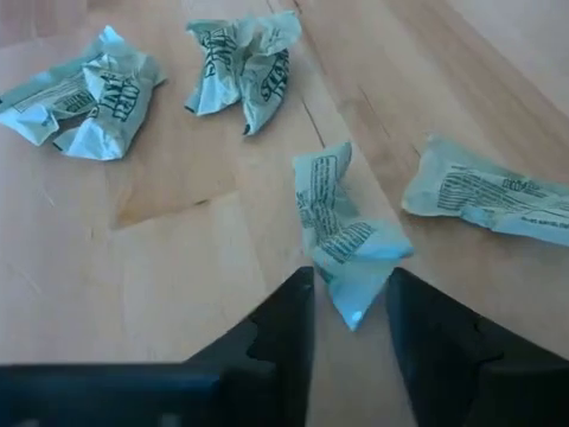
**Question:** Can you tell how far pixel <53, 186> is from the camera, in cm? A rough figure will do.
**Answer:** 15 cm

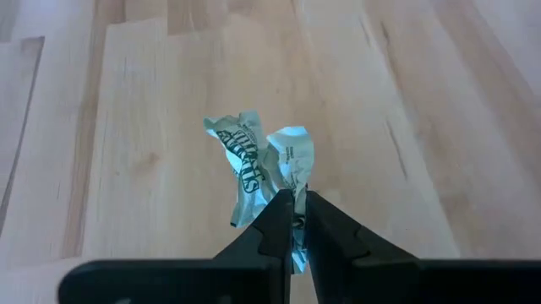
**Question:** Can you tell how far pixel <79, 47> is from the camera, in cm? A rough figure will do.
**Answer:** 18 cm

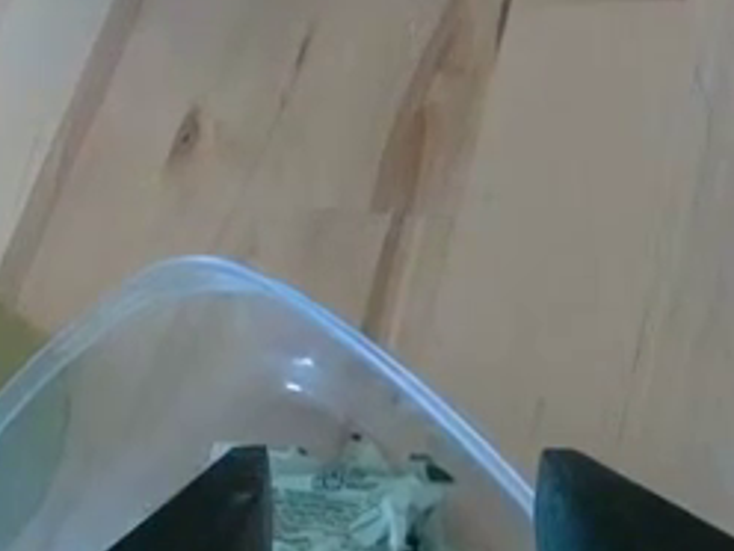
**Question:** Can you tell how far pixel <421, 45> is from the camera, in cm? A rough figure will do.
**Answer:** 26 cm

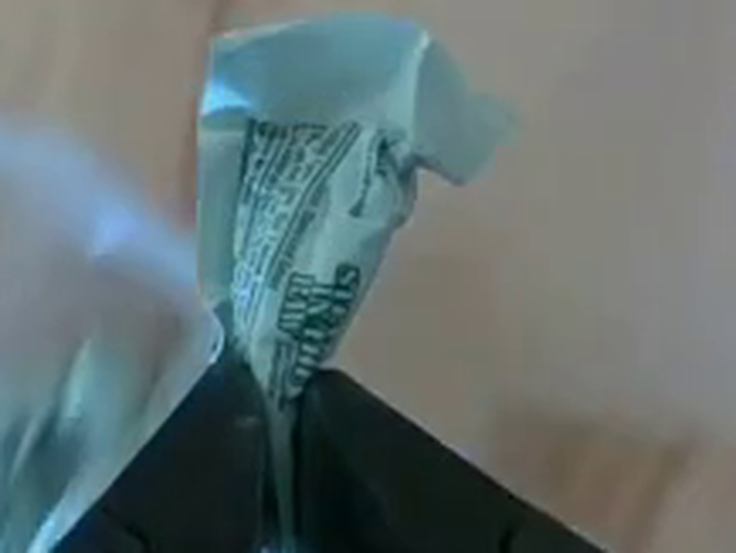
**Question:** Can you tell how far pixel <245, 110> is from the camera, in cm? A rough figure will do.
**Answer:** 11 cm

